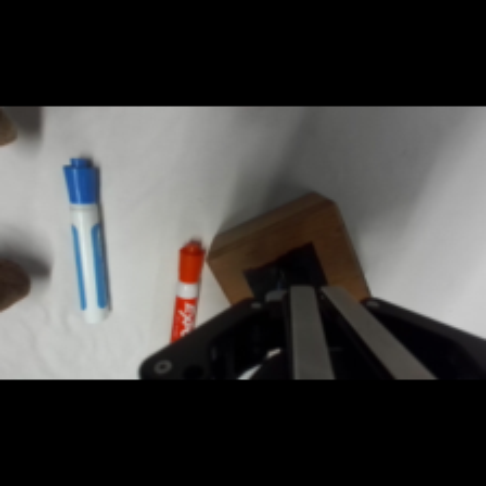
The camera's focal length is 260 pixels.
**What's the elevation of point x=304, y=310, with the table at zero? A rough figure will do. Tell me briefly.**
Measured up from the table, point x=304, y=310 is at 10 cm.

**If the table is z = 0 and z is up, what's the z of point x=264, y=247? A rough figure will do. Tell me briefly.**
Point x=264, y=247 is 4 cm above the table.

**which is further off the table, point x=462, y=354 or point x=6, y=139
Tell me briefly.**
Of point x=462, y=354 and point x=6, y=139, point x=462, y=354 is higher.

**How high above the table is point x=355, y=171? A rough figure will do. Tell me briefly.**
Measured up from the table, point x=355, y=171 is at 0 cm.

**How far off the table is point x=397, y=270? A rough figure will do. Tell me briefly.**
Measured up from the table, point x=397, y=270 is at 0 cm.

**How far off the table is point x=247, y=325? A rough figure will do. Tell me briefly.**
Measured up from the table, point x=247, y=325 is at 10 cm.

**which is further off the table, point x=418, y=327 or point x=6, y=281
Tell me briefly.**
The one that's higher is point x=418, y=327.

